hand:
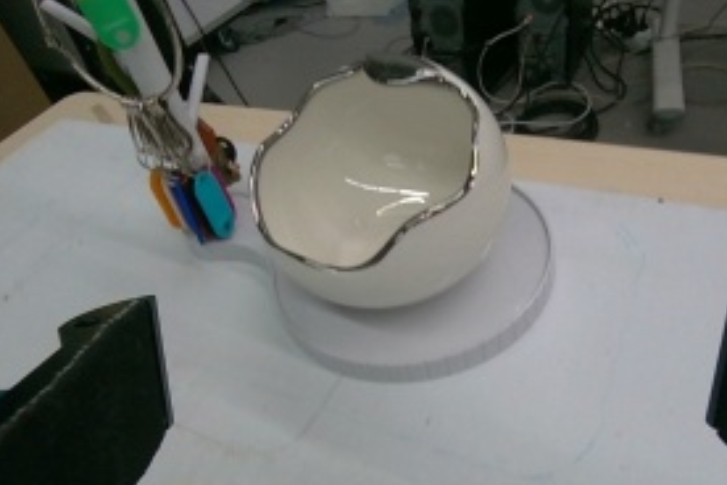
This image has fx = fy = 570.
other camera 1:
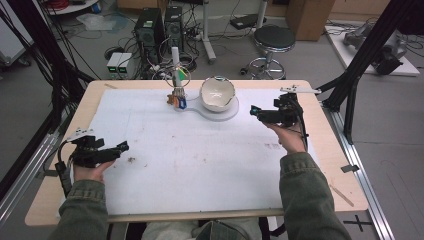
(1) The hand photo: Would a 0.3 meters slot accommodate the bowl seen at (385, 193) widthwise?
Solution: yes
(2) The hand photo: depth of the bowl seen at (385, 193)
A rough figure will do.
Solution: ~0.35 meters
